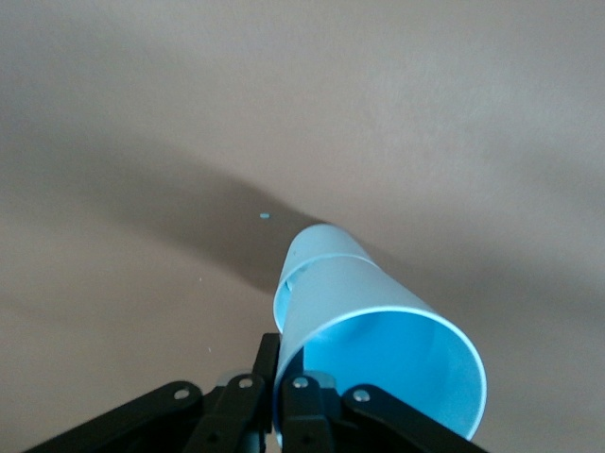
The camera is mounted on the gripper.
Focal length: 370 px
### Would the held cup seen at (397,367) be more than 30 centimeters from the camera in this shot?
No

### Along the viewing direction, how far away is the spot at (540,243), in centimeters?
30.6 centimeters

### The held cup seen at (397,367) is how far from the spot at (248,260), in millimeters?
163 millimeters

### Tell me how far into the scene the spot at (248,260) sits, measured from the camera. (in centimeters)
30.1 centimeters

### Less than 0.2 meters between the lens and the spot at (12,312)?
No

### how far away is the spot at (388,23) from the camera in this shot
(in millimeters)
244 millimeters

